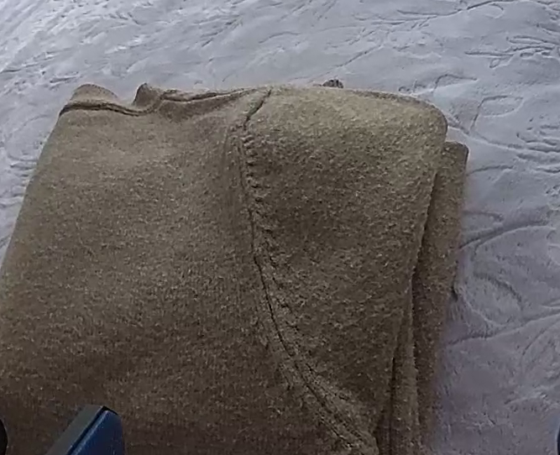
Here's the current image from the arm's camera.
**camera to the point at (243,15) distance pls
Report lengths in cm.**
41.6 centimetres

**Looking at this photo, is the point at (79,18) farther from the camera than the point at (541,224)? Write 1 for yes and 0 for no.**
1

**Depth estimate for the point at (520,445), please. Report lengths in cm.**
16.2 centimetres

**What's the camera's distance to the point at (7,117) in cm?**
42.5 centimetres

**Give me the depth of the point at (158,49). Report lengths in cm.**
41.9 centimetres

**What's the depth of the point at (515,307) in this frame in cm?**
19.4 centimetres

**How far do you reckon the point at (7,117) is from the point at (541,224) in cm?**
44.0 centimetres

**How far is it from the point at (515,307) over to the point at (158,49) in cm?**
35.5 centimetres

